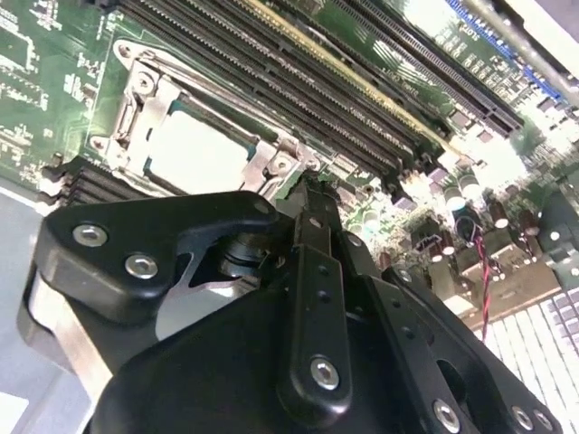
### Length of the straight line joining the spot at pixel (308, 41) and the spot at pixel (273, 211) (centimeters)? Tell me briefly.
Roughly 6.8 centimeters.

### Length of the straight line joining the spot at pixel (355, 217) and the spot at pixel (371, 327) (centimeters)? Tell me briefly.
Roughly 11.0 centimeters.

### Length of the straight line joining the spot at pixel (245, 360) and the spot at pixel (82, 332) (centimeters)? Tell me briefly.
Roughly 3.0 centimeters.

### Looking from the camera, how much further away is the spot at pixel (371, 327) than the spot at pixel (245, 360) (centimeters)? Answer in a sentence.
It's 2.1 centimeters deeper.

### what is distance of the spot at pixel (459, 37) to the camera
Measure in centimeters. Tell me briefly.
12.8 centimeters or so.

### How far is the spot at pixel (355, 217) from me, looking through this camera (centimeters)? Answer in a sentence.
Its depth is about 19.3 centimeters.

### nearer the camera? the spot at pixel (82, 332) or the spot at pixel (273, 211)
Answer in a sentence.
The spot at pixel (82, 332) is in front.

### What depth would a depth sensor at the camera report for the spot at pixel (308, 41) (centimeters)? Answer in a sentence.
It's about 13.4 centimeters away.

